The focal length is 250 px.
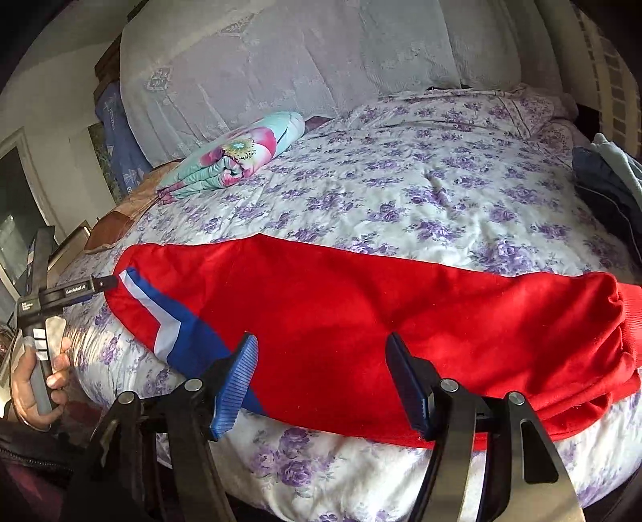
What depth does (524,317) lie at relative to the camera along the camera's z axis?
0.136 m

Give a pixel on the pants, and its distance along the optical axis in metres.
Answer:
(341, 321), 0.183 metres

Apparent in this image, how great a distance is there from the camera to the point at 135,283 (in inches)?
10.92

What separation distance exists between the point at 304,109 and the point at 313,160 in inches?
15.00

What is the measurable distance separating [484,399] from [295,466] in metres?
0.110

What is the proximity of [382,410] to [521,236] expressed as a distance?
237mm

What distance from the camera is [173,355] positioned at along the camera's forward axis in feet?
0.637

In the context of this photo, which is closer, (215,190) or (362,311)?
(362,311)

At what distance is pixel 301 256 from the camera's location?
0.252 m

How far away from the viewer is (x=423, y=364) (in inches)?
3.39

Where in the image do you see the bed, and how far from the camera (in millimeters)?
(401, 193), 334 millimeters

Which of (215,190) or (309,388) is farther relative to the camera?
(215,190)

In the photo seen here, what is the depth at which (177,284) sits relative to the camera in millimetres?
281

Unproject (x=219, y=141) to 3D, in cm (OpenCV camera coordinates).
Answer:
(-34.2, -43.8, 68.8)

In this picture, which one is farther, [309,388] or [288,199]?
[288,199]

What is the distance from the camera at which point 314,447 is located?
0.387 ft

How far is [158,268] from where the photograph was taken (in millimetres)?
302

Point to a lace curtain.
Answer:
[281, 60]

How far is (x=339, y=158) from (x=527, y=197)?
1.400 ft

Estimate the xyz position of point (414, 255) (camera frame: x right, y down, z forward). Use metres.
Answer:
(0.089, -0.018, 0.229)
